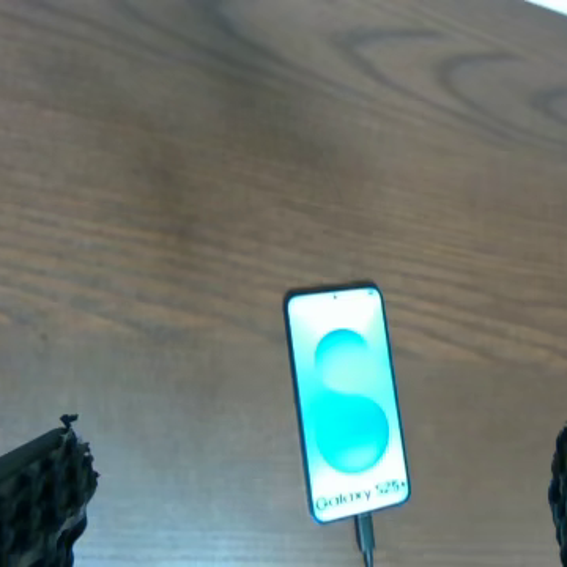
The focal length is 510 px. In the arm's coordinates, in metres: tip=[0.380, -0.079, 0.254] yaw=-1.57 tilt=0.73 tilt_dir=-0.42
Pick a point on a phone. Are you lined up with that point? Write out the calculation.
Phone: pixel (334, 315)
Going straight down, the gripper lands at: (187, 409)
Error right in the picture: about 0.098 m
Error up in the picture: about 0.066 m
Picture right, in the arm's axes = (cos(yaw), sin(yaw)) = (cos(-1.57), sin(-1.57)) = (0.001, -1.000)
Picture up, in the arm's axes = (-sin(yaw), cos(yaw)) = (1.000, 0.001)
Move = error right * picture right + error up * picture up = 0.098 * (0.001, -1.000) + 0.066 * (1.000, 0.001) = (0.066, -0.098) m
Target = tip + move = (0.380, -0.079) + (0.066, -0.098) = (0.446, -0.177) m
Distance to move = sqrt(0.066^2 + (-0.098)^2) = 0.118 m
Lined up (within 0.02 m)? 0.118 >= 0.02, so no
